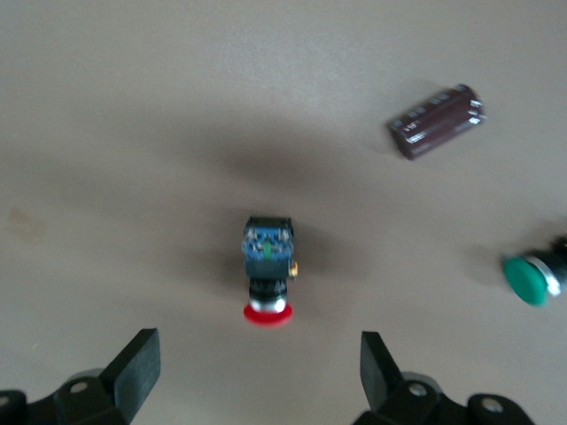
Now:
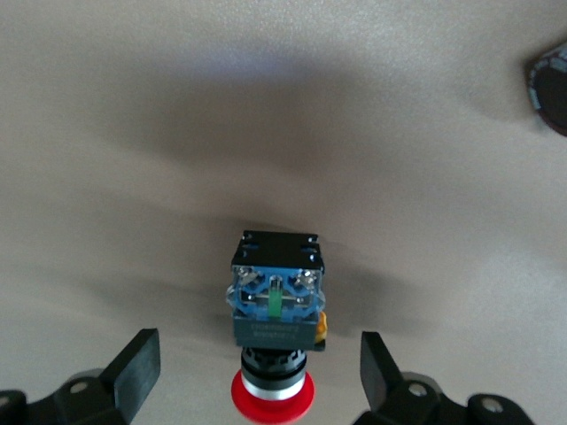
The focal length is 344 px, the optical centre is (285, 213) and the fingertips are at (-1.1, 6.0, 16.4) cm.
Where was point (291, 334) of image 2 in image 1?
[276, 268]
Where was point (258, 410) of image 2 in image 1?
[259, 319]
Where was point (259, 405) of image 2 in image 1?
[259, 316]
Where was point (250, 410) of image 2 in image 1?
[254, 319]
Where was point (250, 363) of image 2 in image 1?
[253, 288]
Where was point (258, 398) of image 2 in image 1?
[258, 312]
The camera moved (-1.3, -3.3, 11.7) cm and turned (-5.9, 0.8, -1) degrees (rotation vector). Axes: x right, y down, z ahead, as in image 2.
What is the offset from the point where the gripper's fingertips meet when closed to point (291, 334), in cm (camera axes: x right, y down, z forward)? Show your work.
In image 1: (276, 268)
Lens distortion: small
Corrected for the turn = (276, 268) rotated by (5.9, -0.8, 1) degrees = (271, 232)
Shift in y = 232 - 334 = -102 px
Pixels from centre = 232 - 213 = 19 px
Depth = (focal length × move down - pixels from centre × move ahead) / shift = (344 × (-3.3) - 19 × 11.7) / (-102) = (-1135.2 - 222.3) / (-102) = -1357.5 / (-102) = 13.3 cm
Right of the camera = (x - centre x) × depth / focal length = (291 - 285) × 13.3 / 344 = 0.2 cm
Down from the camera = (y - centre y) × depth / focal length = (334 - 213) × 13.3 / 344 = 4.7 cm
Offset = (right, down, depth) - fingertips = (0.2, 4.7, 13.3) - (-1.1, 6.0, 16.4) = (1.3, -1.3, -3.1) cm
Between the fingers? maybe
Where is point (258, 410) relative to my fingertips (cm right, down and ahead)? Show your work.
In image 1: (259, 319)
Lens distortion: small
Corrected for the turn = (259, 319) rotated by (5.9, -0.8, 1) degrees = (253, 281)
Shift in y = 281 - 410 = -129 px
Pixels from centre = 281 - 213 = 68 px
Depth = (focal length × move down - pixels from centre × move ahead) / shift = (344 × (-3.3) - 68 × 11.7) / (-129) = (-1135.2 - 795.6) / (-129) = -1930.8 / (-129) = 15.0 cm
Right of the camera = (x - centre x) × depth / focal length = (258 - 285) × 15.0 / 344 = -1.2 cm
Down from the camera = (y - centre y) × depth / focal length = (410 - 213) × 15.0 / 344 = 8.6 cm
Offset = (right, down, depth) - fingertips = (-1.2, 8.6, 15.0) - (-1.1, 6.0, 16.4) = (-0.1, 2.6, -1.4) cm
Between the fingers? no
